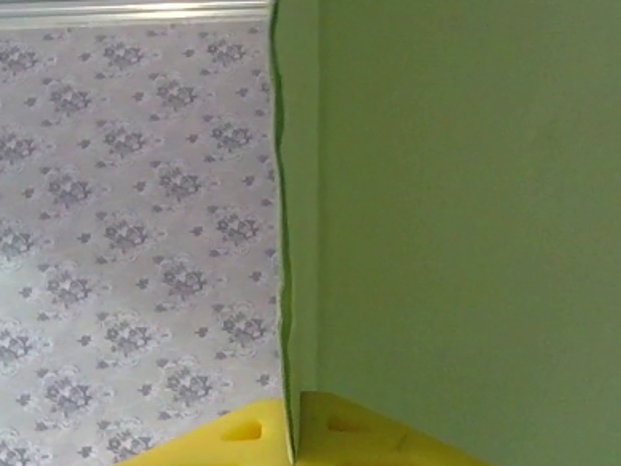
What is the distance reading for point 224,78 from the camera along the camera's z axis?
30.56 inches

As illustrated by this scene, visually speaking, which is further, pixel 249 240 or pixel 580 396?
pixel 249 240

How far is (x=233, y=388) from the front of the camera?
698 mm

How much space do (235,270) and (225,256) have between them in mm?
20

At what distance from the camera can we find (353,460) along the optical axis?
0.243 feet

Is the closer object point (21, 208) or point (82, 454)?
point (82, 454)

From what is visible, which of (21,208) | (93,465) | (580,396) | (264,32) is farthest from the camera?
(264,32)

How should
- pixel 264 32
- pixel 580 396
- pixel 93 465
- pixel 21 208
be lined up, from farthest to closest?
pixel 264 32 > pixel 21 208 > pixel 93 465 > pixel 580 396

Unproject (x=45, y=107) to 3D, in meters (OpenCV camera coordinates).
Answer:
(-0.325, -0.153, 0.742)

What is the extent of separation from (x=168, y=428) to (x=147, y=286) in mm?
156

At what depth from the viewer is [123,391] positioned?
68.4 centimetres

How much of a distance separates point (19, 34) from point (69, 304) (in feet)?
1.148

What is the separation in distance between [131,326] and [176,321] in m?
0.050

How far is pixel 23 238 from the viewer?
27.79 inches

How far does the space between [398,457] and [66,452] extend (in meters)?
0.681

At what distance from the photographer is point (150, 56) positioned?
30.37 inches

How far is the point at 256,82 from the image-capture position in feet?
2.558

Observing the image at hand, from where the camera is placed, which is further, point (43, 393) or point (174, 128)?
point (174, 128)

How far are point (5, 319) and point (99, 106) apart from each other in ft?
0.896

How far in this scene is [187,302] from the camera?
0.712 meters

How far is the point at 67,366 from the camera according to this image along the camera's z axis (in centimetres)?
68.3

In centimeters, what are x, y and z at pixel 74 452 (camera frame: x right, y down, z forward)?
(-25.1, 23.3, 66.5)

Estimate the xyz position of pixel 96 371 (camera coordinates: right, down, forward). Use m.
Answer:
(-0.235, 0.151, 0.685)
